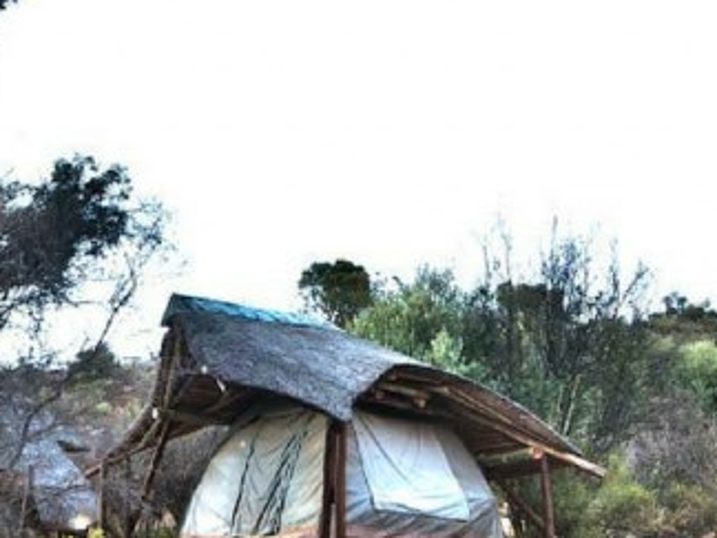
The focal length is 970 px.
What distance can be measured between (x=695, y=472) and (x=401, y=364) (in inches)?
291

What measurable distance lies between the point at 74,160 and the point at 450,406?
22.5 ft

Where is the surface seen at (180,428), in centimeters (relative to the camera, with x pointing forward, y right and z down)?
(1475, -279, 245)

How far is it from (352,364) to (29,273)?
435 cm

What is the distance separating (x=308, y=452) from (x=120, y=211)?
15.2 ft

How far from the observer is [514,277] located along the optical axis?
72.5 ft

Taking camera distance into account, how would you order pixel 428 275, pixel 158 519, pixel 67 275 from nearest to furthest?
pixel 67 275
pixel 158 519
pixel 428 275

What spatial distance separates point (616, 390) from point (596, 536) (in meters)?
6.60

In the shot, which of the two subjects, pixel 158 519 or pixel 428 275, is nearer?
pixel 158 519

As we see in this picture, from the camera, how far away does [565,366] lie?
2113 cm

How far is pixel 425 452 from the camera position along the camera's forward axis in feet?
45.6

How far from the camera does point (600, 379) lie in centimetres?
2150

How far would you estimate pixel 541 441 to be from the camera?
13828 mm

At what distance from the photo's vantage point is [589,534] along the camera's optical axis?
15141mm

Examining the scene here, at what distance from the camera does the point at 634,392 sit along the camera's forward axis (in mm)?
22053

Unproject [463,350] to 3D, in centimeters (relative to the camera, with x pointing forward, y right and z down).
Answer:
(2169, 208, 175)

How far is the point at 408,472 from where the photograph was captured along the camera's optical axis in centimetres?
1347

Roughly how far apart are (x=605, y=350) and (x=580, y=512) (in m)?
6.51

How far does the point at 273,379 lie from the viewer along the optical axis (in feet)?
37.6

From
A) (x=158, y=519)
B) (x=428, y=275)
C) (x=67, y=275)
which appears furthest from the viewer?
(x=428, y=275)

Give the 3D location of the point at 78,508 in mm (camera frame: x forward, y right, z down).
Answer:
(18729, -5611, 4764)
